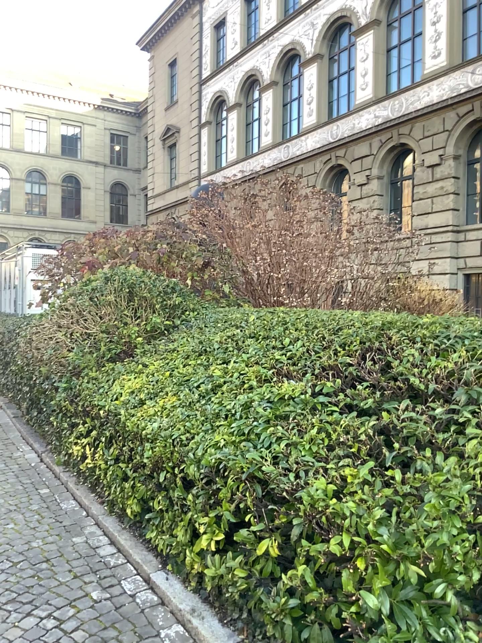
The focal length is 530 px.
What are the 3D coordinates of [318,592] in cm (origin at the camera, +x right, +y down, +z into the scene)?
(32, 113, 217)

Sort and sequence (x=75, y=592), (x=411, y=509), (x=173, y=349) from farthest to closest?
(x=173, y=349)
(x=75, y=592)
(x=411, y=509)

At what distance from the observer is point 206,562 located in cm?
281

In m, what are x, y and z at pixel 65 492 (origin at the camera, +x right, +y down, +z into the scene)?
(-1.47, 1.50, 4.49)

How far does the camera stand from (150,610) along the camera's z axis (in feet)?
9.21

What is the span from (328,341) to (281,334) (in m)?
0.56

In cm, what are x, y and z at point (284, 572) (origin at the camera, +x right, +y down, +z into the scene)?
(19, 115, 237)

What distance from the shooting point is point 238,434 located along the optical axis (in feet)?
9.88

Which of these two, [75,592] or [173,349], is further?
[173,349]

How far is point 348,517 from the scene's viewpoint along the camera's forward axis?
208cm

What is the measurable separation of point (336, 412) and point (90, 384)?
2810 mm

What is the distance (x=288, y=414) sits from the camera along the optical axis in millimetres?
2973

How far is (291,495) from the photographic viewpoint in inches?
96.8

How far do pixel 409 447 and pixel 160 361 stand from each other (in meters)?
2.72

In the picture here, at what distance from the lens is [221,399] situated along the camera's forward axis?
351cm

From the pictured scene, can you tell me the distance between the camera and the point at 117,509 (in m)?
3.93

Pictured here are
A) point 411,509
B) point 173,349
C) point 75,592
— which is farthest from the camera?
point 173,349

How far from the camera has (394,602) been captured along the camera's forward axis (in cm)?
195

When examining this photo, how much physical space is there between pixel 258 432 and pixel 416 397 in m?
0.85

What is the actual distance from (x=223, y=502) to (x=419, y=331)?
1.59m

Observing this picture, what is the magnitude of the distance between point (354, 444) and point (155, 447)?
4.69ft
